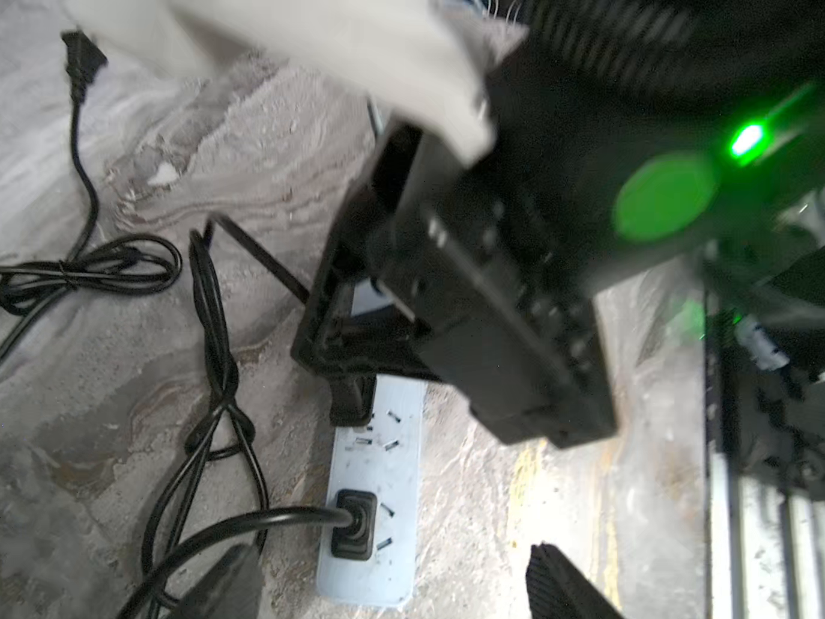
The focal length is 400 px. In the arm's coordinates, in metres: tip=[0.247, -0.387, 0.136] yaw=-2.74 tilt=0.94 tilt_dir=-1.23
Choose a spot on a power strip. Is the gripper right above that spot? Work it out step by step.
Power strip: pixel (372, 582)
Spot straight below the gripper: (380, 563)
Error right in the image: about -0.004 m
Error up in the image: about -0.006 m
Image right, in the arm's axes = (cos(yaw), sin(yaw)) = (cos(-2.74), sin(-2.74)) = (-0.920, -0.391)
Image up, in the arm's axes = (-sin(yaw), cos(yaw)) = (0.391, -0.920)
Move = error right * image right + error up * image up = -0.004 * (-0.920, -0.391) + (-0.006) * (0.391, -0.920) = (0.001, 0.007) m
Target = tip + move = (0.247, -0.387) + (0.001, 0.007) = (0.248, -0.380) m
Distance to move = sqrt(0.001^2 + 0.007^2) = 0.007 m
Lined up (within 0.02 m)? 0.007 < 0.02, so yes
